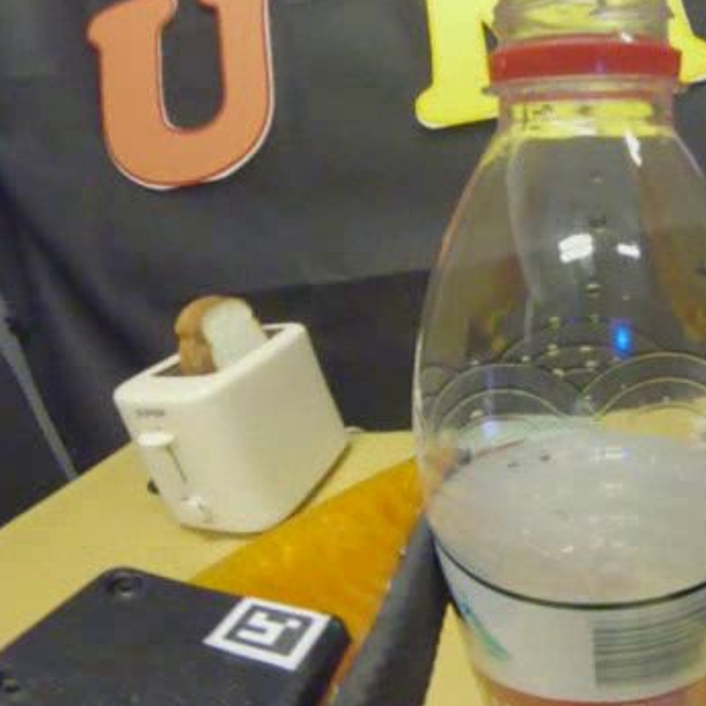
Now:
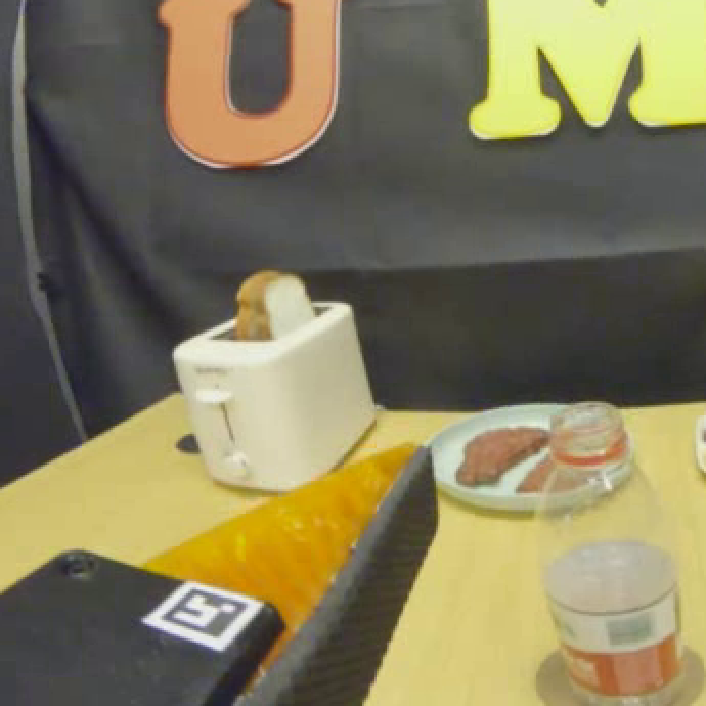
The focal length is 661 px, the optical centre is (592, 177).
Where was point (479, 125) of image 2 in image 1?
[428, 114]
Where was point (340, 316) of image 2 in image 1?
[292, 337]
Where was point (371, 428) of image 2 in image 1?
[344, 454]
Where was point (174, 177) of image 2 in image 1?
[120, 203]
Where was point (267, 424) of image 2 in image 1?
[218, 464]
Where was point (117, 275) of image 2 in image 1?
[79, 311]
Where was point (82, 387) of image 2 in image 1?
[65, 427]
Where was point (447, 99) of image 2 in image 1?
[390, 89]
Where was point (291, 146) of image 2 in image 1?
[233, 157]
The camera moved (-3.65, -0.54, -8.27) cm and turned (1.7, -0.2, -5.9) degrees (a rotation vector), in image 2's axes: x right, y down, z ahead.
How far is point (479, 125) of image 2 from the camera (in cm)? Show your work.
Same point in image 1: (428, 114)
Lens distortion: too large to triangulate
Depth: about 83.4 cm
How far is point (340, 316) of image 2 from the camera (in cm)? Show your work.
Same point in image 1: (292, 337)
Lens distortion: too large to triangulate
Depth: about 67.8 cm
